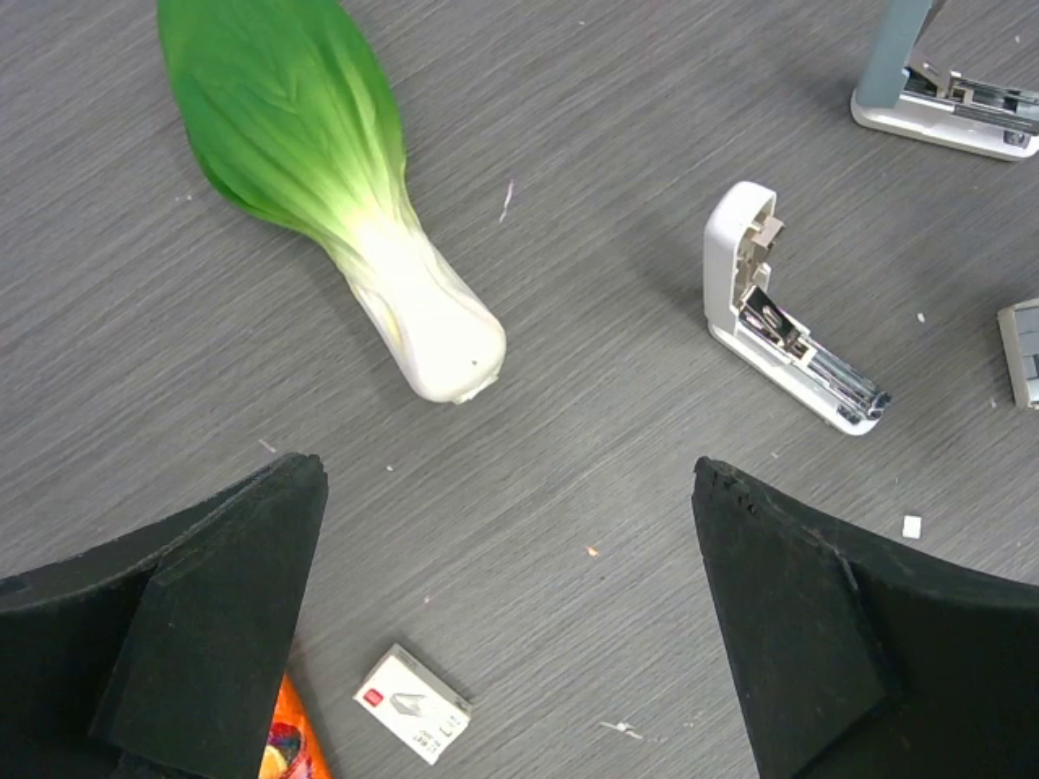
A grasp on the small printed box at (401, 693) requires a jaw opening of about 3.3 centimetres.
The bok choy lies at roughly 28.7 centimetres from the camera.
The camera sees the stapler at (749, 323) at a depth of 31.8 centimetres.
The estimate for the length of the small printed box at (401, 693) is 5.5 centimetres.
